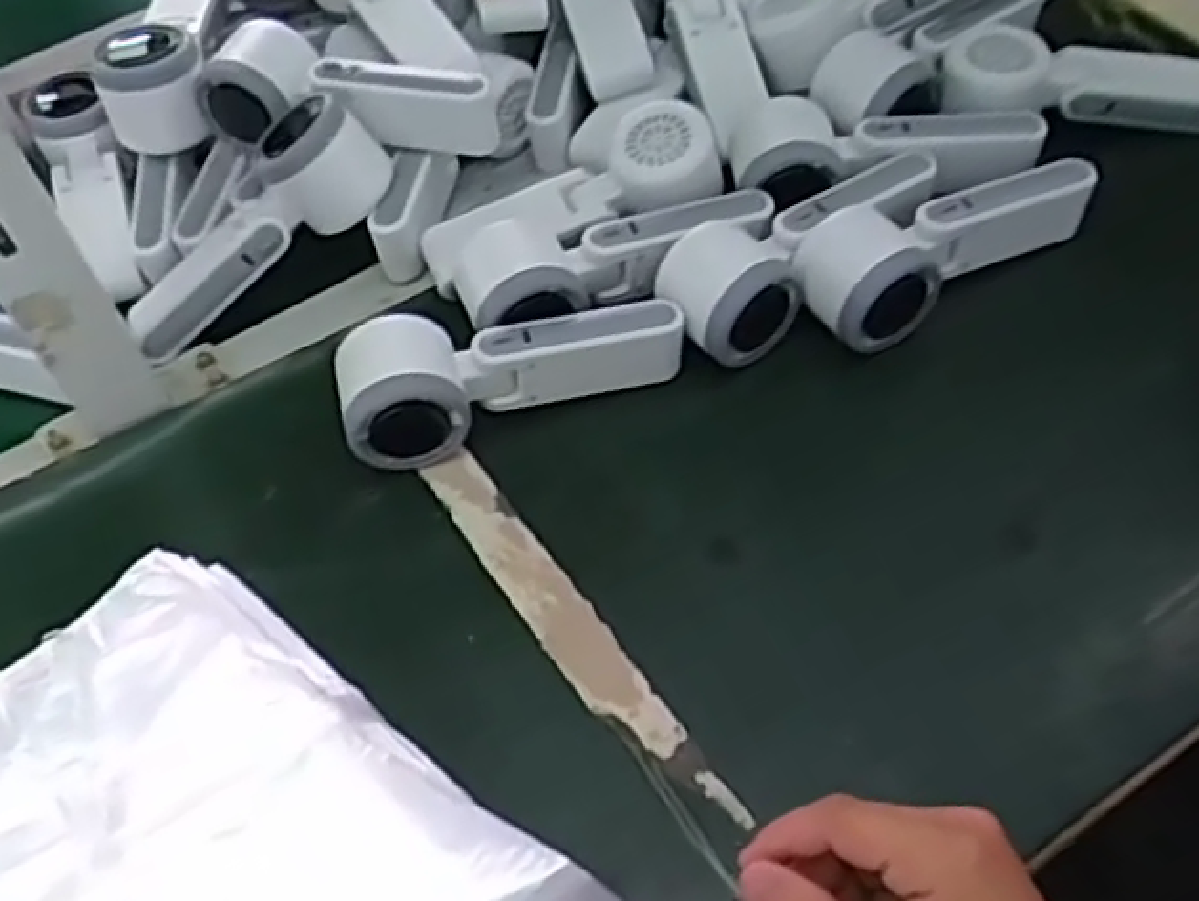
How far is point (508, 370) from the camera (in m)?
0.537
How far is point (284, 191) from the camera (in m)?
0.588
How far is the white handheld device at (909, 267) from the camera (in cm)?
57.8
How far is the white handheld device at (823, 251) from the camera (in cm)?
59.2
